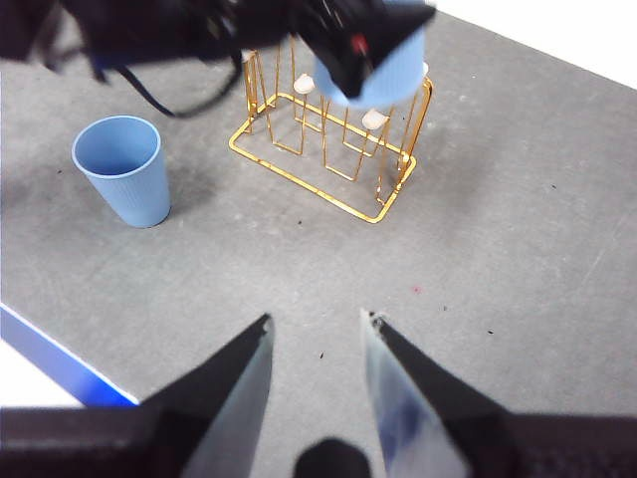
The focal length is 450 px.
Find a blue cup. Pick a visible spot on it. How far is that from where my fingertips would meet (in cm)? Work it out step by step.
Where the fingertips would meet: pixel (326, 324), depth ≈ 13.4 cm
Blue cup: pixel (117, 153), depth ≈ 49.2 cm
Forward = object depth - fingertip depth = 49.2 - 13.4 = 35.8 cm
Right of the fingertips ≈ -22.7 cm
Down from the fingertips ≈ -11.7 cm
Straight-line distance = √(forward² + right² + down²) = √(35.8² + (-22.7)² + (-11.7)²) = 44.0 cm
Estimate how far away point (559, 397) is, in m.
0.455
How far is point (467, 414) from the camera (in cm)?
7.9
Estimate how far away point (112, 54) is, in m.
0.262
